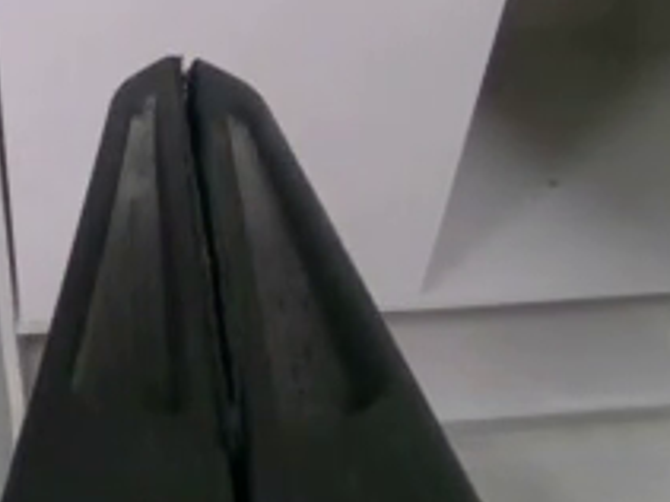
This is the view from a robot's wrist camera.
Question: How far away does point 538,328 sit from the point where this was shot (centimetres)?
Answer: 77.9 centimetres, roughly.

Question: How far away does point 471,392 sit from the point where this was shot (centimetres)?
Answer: 74.7 centimetres, roughly.

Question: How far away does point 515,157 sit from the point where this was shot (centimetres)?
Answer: 74.0 centimetres, roughly.

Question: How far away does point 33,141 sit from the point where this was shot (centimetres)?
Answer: 50.0 centimetres, roughly.

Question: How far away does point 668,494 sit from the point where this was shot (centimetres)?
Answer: 76.7 centimetres, roughly.

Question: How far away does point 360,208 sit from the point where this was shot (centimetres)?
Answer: 58.6 centimetres, roughly.

